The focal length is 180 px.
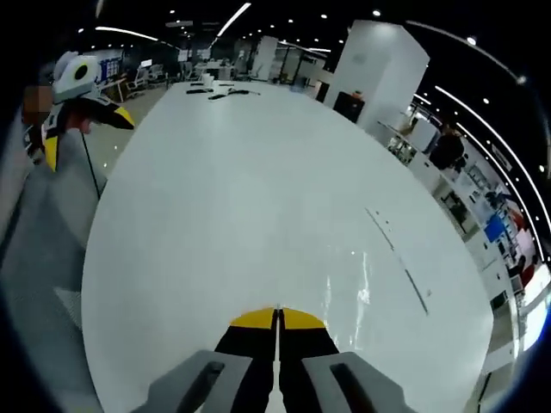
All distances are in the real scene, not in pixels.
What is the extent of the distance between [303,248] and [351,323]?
0.140 m

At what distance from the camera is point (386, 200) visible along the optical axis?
1.502 ft

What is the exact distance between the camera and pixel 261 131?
0.527m

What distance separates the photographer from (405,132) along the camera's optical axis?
1880 millimetres

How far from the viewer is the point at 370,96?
193.2 centimetres

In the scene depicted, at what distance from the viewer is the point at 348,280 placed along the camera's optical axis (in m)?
0.264

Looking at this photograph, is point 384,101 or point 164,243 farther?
point 384,101

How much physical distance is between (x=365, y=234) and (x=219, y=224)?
0.917 ft

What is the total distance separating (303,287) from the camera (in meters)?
0.240

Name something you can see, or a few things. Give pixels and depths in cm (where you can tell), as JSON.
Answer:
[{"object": "bag", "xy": [367, 289], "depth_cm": 25.9}, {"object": "white pillar", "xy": [379, 69]}]

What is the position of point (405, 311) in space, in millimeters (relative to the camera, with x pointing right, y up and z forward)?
(237, -163, 243)

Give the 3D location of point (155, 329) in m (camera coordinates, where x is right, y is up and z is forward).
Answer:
(-0.143, -0.126, 0.153)

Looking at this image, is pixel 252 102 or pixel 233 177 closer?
pixel 233 177

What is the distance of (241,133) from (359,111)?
2.575 m

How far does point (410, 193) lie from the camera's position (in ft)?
1.835

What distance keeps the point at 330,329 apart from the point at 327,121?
94.2 centimetres

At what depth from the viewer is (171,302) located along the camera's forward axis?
18.1 cm

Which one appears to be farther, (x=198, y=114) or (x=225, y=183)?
(x=198, y=114)
